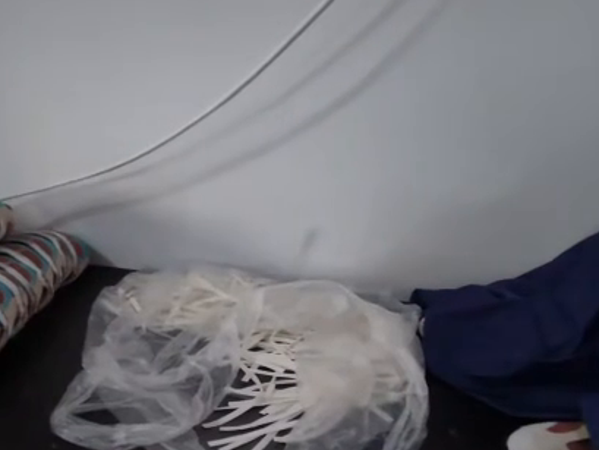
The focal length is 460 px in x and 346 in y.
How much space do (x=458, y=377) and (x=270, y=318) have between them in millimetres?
230

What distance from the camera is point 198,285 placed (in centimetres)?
54.7

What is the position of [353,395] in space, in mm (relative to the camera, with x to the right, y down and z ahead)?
(57, 213, 424)

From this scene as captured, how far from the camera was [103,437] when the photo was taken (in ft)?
1.03

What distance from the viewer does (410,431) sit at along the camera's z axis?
1.206 ft

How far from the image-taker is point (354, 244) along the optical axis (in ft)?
2.19

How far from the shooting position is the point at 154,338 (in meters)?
0.46

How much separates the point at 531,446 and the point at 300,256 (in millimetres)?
389

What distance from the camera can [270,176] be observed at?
0.61m

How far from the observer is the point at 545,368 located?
1.638 ft

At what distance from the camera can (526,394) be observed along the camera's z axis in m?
0.48

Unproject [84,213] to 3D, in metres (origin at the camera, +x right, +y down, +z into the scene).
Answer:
(-0.284, -0.027, 0.614)

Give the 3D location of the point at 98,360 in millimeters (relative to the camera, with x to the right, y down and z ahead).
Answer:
(-187, 160, 389)

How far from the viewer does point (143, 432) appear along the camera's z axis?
1.066 ft
